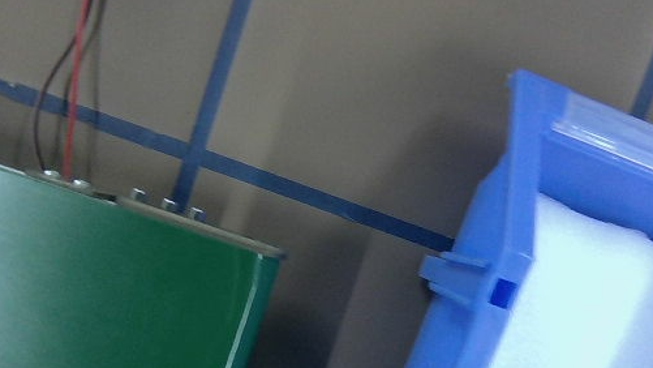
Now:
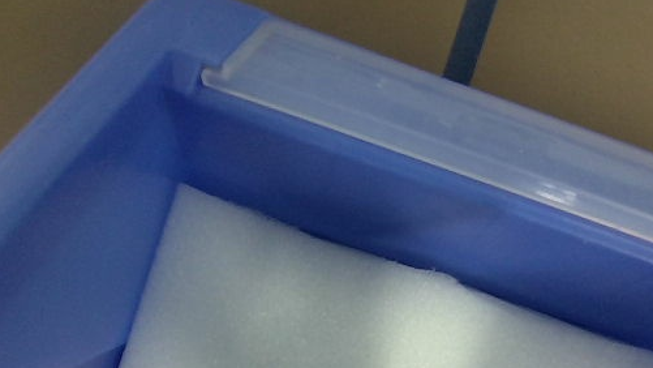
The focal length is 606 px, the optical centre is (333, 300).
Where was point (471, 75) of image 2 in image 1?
[647, 111]
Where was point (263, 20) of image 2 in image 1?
[566, 91]
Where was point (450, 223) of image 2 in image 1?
out of view
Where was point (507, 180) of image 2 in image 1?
out of view
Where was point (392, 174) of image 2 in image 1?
[639, 176]
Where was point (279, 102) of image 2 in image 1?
[590, 139]
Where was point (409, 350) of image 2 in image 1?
[616, 274]
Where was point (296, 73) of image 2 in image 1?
[593, 123]
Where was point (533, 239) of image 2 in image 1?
out of view
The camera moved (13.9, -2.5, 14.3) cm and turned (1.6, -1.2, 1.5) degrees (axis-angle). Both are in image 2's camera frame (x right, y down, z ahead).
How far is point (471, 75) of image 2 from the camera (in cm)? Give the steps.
Match in image 1: (647, 111)
Lens distortion: small
With the camera's turn undone = (647, 111) rotated by (-1.6, 1.2, -1.5) degrees = (656, 119)
Parallax in x = 656 − 471 = 185 px
Pixels from centre = 656 − 333 = 323 px
Depth = (focal length × move right − pixels from centre × move ahead) ÷ parallax = (606 × 13.9 − 323 × 14.3) ÷ 185 = (8423.4 − 4618.9) ÷ 185 = 3804.5 ÷ 185 = 20.6 cm
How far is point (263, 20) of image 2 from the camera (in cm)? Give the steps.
Match in image 1: (566, 91)
Lens distortion: small
With the camera's turn undone = (566, 91) rotated by (-1.6, 1.2, -1.5) degrees = (573, 102)
Parallax in x = 573 − 263 = 310 px
Pixels from centre = 573 − 333 = 240 px
Depth = (focal length × move right − pixels from centre × move ahead) ÷ parallax = (606 × 13.9 − 240 × 14.3) ÷ 310 = (8423.4 − 3432) ÷ 310 = 4991.4 ÷ 310 = 16.1 cm
